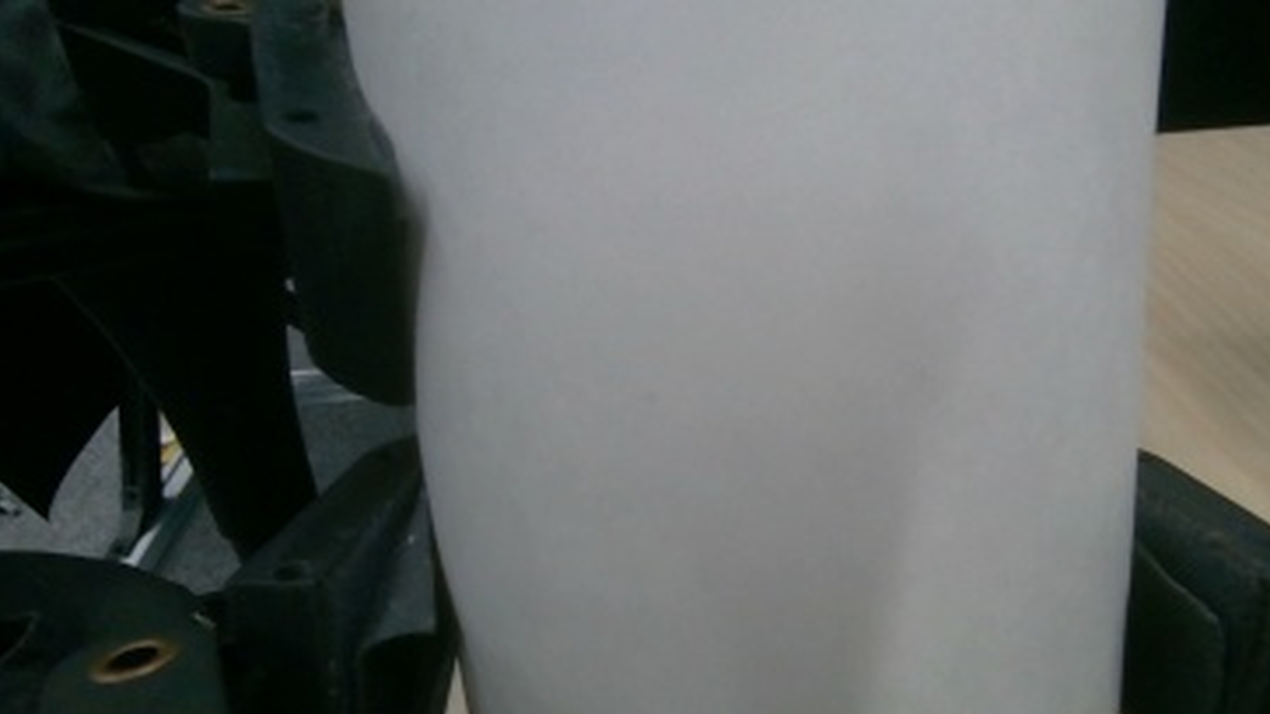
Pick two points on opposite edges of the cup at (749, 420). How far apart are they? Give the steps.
Physical span ≈ 6.3 cm
Edges: (418, 420), (1138, 420)
Span in the image = 1138 − 418 = 720 px
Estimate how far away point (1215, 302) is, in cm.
32.0
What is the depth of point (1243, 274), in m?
0.334
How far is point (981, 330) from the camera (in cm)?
5.5
